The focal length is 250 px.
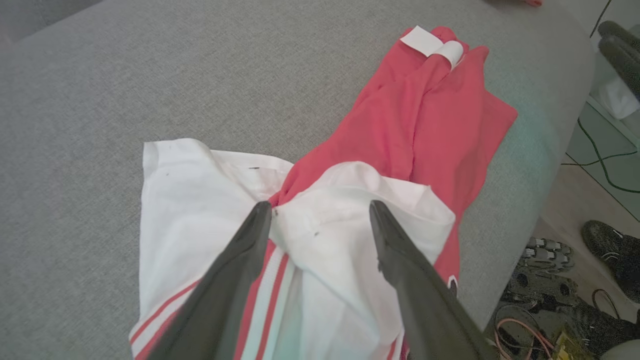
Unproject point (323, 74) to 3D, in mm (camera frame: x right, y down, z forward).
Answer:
(3, -103, 217)

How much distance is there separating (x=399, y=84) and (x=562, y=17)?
1.549 feet

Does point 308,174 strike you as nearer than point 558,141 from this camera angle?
Yes

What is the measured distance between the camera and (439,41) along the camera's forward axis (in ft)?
0.715

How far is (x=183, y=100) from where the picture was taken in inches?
7.29

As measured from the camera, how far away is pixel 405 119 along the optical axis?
186 mm

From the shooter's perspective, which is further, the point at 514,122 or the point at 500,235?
the point at 514,122

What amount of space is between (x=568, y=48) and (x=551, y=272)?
365 millimetres

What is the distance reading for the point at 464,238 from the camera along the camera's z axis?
0.692ft

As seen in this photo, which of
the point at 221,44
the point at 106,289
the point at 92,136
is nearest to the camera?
the point at 106,289

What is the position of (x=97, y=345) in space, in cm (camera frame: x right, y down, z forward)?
(-12.6, 8.8, 13.0)

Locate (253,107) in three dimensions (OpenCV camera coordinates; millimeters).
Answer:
(-53, -66, 193)

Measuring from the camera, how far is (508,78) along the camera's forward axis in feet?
0.949

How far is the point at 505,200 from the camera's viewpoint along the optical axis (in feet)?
0.787

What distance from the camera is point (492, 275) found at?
0.711ft

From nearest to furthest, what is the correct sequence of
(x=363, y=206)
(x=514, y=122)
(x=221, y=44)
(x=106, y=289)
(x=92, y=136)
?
(x=363, y=206)
(x=106, y=289)
(x=92, y=136)
(x=221, y=44)
(x=514, y=122)

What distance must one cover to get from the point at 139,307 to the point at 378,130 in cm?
19.2

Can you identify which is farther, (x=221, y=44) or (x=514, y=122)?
(x=514, y=122)

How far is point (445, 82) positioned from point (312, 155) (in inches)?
5.32

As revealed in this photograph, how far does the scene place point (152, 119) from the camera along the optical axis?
176 millimetres

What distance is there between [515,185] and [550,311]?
28.8 cm

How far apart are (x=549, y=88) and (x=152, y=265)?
483 mm

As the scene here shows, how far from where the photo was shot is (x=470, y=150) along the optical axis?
18.3cm
